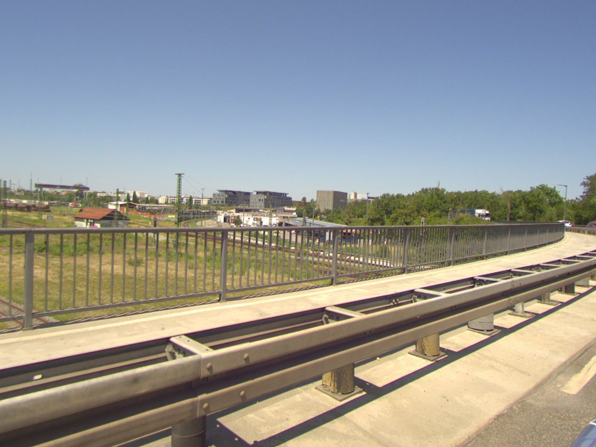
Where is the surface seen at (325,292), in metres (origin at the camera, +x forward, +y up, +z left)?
(48.15, -7.60, -3.12)

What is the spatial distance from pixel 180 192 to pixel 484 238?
206ft

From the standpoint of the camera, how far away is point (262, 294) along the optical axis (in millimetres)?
44434

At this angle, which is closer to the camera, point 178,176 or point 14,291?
point 14,291

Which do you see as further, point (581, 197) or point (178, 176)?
point (581, 197)

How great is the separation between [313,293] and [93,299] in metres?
22.7

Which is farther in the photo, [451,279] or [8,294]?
[8,294]

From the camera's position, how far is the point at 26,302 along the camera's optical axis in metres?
36.8

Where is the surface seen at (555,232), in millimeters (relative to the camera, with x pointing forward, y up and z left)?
(21126, -388, -12384)

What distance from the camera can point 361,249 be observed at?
7.86 meters

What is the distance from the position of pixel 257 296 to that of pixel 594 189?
69.4m

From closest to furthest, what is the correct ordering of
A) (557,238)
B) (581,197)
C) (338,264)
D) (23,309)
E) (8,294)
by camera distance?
(338,264) < (557,238) < (23,309) < (8,294) < (581,197)

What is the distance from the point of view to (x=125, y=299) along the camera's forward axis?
39.1 meters

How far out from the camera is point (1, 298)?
3858cm

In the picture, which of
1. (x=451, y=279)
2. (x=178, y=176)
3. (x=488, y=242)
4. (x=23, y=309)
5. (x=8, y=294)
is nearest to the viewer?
(x=451, y=279)

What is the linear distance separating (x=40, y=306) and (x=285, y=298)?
74.8 ft

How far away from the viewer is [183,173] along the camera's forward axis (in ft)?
226

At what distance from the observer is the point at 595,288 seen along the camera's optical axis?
8.55m

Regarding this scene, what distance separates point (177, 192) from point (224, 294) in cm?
3095

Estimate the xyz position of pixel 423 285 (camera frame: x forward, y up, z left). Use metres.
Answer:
(7.68, -1.06, -2.23)

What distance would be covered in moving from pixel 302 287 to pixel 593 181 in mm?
60608

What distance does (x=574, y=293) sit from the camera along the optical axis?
781cm

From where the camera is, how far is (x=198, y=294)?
43.5 meters
